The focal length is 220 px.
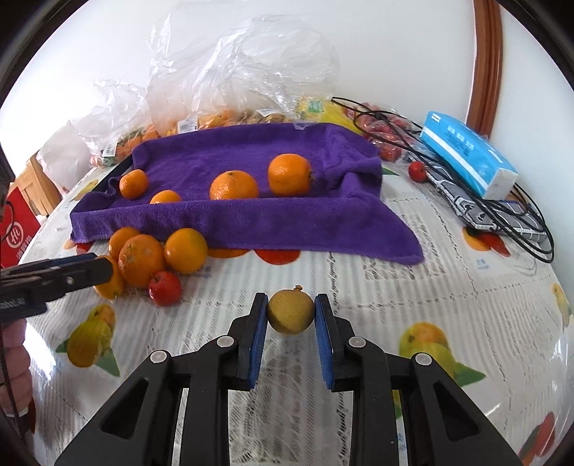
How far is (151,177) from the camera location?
10.21 inches

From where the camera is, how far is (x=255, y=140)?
0.30 meters

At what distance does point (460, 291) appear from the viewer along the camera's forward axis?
13.4cm

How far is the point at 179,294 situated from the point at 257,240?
70mm

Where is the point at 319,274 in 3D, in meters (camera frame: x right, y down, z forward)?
(0.020, 0.021, 0.155)

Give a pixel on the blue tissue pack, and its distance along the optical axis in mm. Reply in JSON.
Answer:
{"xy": [470, 158], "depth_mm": 200}

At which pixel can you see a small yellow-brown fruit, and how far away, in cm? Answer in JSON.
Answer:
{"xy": [290, 313], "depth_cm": 10.4}

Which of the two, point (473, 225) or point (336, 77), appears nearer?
point (473, 225)

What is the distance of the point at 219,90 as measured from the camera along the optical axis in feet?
0.96

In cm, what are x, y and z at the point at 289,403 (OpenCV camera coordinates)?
(-0.1, 8.4, 9.4)

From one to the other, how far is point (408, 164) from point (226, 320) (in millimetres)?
292

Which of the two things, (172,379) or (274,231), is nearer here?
(172,379)

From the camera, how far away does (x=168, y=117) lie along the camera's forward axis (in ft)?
1.04

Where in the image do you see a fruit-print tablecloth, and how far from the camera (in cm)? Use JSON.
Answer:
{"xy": [413, 287], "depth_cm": 14.2}

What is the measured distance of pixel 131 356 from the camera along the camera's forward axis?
0.10 m

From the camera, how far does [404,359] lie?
0.07 m

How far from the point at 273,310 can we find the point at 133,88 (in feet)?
1.31

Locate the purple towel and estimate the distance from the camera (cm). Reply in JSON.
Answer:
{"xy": [251, 219], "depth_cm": 15.7}

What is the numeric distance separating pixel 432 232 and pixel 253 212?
16.3cm

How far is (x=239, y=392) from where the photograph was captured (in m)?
0.10

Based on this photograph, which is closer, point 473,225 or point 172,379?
point 172,379
